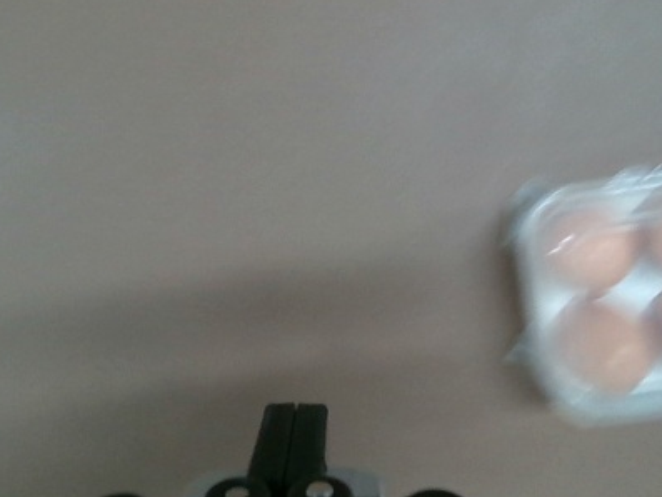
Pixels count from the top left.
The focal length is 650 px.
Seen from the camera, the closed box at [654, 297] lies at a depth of 295 millimeters.
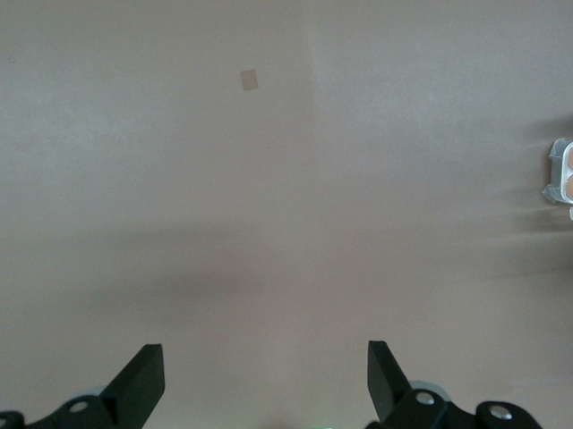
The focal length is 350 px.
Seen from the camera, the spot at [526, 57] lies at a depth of 530 millimeters.
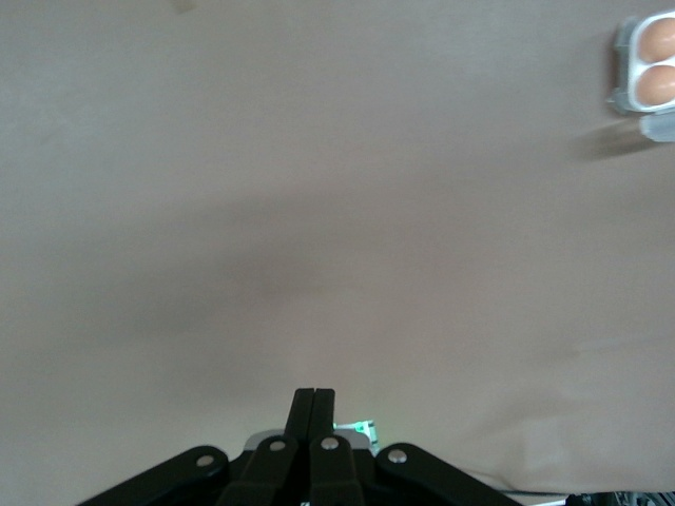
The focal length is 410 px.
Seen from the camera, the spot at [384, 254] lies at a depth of 563 millimeters.
